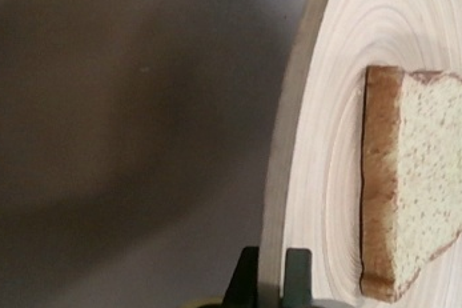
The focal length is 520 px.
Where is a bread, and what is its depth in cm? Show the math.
Pixel: (425, 131)
Edges: (420, 268), (424, 72)
Apparent size = √((424 − 420)² + (268 − 72)²) = 196 px
Physical size ≈ 9.6 cm
Distance from the camera = focal length × physical size ÷ apparent size = 520 × 9.6 ÷ 196 = 25.5 cm
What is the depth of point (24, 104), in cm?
17.8
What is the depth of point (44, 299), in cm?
18.8
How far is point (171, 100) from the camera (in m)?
0.243
